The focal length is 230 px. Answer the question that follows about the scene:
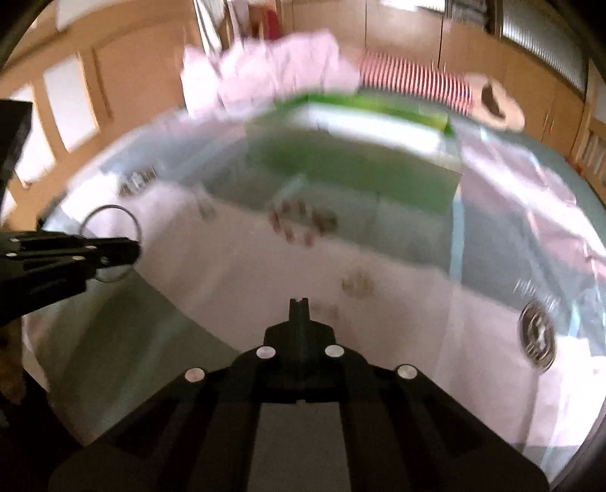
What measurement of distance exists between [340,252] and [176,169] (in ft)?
0.984

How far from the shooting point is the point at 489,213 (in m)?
0.240

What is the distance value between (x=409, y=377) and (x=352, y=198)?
223 mm

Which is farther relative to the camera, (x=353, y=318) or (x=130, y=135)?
(x=130, y=135)

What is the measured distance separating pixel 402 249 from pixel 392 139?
0.861ft

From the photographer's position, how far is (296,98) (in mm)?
356

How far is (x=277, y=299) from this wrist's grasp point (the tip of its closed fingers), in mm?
55

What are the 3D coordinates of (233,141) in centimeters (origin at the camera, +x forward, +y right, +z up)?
(38.4, -12.1, 19.3)

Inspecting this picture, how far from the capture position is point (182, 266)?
0.203m

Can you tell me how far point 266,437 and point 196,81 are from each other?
29.58 inches

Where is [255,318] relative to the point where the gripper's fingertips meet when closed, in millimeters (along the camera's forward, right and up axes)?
(41, -35, -18)

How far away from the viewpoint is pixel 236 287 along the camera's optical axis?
18.8 cm

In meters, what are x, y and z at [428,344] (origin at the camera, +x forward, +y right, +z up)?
(0.147, 0.099, -0.075)

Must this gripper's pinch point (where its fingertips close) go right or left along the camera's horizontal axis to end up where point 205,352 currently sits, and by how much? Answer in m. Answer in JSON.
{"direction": "left", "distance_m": 0.071}

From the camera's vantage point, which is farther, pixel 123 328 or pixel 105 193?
pixel 105 193

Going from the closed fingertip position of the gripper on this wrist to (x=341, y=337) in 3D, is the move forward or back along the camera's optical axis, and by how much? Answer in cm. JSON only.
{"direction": "forward", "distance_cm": 2.9}

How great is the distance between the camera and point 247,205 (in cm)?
25.8

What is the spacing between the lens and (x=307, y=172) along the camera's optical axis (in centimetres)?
28.7

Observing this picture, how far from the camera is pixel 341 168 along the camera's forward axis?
0.260m

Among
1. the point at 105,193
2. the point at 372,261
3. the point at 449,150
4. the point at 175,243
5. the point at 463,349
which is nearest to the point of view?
the point at 463,349

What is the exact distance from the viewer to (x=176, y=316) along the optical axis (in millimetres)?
169

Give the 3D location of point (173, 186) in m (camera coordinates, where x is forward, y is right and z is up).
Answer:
(0.298, -0.185, 0.089)

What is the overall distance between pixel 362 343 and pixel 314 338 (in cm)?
8.1

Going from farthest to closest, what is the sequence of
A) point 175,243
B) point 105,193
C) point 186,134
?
1. point 186,134
2. point 105,193
3. point 175,243

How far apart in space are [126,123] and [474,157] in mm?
843

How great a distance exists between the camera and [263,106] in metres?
0.534

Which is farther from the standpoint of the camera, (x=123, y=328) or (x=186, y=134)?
(x=186, y=134)
